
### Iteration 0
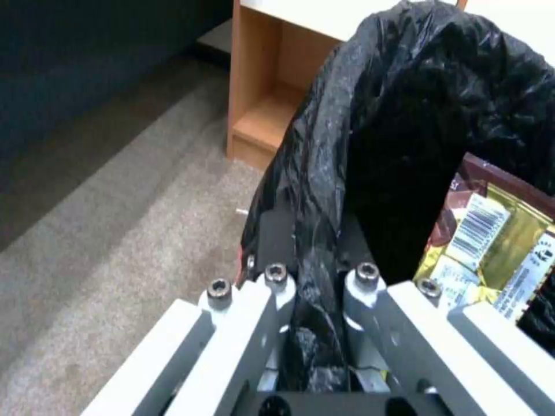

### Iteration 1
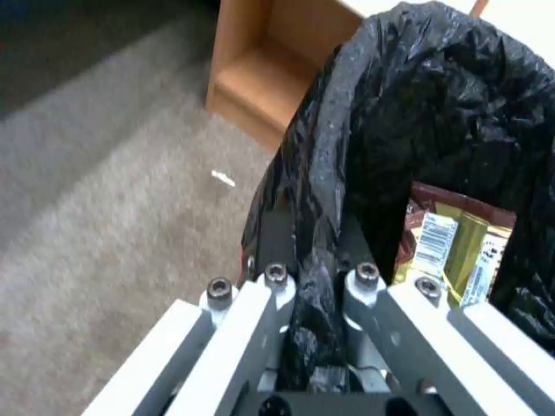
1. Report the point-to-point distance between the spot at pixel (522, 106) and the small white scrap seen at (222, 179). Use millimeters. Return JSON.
{"value_mm": 447}
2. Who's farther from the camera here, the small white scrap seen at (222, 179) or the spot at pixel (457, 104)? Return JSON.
{"value": "small white scrap seen at (222, 179)"}
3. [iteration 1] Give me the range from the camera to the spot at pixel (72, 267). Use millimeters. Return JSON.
{"value_mm": 376}
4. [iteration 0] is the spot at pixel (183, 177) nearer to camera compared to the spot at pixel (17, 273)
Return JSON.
{"value": false}
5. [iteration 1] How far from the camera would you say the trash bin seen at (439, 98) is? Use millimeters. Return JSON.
{"value_mm": 173}
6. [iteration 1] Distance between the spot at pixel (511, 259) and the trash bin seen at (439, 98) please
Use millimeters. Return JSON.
{"value_mm": 107}
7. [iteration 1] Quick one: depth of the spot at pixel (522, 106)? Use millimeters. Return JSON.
{"value_mm": 170}
